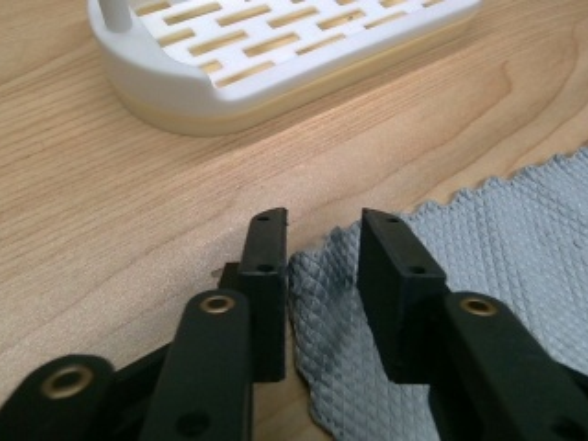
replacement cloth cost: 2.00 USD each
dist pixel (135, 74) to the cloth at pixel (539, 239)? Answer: Roughly 12.7 cm in a straight line.
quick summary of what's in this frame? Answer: A black two-finger gripper is over the corner of a textured blue-grey cloth on a wood-grain surface, with a white and cream slotted rack behind it.
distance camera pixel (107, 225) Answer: That's 11.2 cm.
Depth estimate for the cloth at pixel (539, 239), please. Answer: Maybe 11.9 cm.
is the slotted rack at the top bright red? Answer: no, it's white with a cream base
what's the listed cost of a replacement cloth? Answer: 2.00 USD each
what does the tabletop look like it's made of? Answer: wood or wood-look laminate
